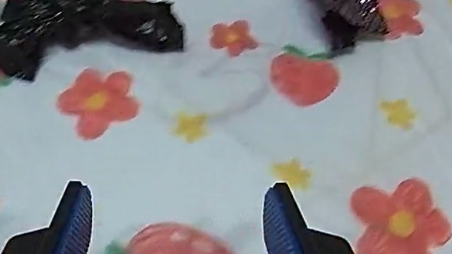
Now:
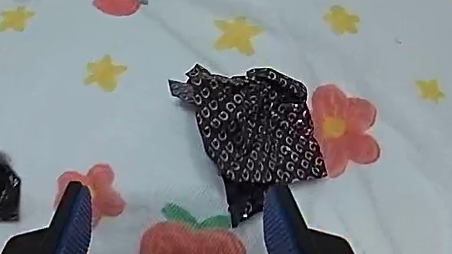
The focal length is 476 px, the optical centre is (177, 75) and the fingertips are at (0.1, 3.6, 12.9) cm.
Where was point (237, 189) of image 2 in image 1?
[333, 33]
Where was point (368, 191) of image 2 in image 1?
[417, 53]
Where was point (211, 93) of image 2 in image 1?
out of view
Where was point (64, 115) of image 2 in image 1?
out of view
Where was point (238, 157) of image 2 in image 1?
[338, 4]
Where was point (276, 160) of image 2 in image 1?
[358, 15]
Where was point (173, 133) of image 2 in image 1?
[289, 6]
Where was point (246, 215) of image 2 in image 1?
[339, 49]
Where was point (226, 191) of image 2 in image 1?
[326, 38]
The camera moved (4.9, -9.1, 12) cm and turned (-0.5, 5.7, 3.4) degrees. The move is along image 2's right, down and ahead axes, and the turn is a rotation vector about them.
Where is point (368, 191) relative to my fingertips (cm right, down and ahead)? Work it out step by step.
Same point in image 1: (417, 53)
Lens distortion: too large to triangulate
Depth ~ 22.5 cm
Right of the camera ~ 9.8 cm
Down from the camera ~ 6.0 cm
From the fingertips = (right, down, depth) - fingertips = (9.8, 6.0, 22.5) - (0.1, 3.6, 12.9) = (9.7, 2.4, 9.6) cm
Between the fingers? no
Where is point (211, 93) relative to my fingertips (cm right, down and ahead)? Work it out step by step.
Same point in image 1: out of view, so can't triangulate
Depth ~ 20.4 cm
Right of the camera = (x - centre x) * depth / focal length = (211 - 177) * 20.4 / 476 = 1.5 cm
Down from the camera = (y - centre y) * depth / focal length = (93 - 75) * 20.4 / 476 = 0.8 cm
From the fingertips = (right, down, depth) - fingertips = (1.5, 0.8, 20.4) - (0.1, 3.6, 12.9) = (1.4, -2.8, 7.5) cm
Between the fingers? no
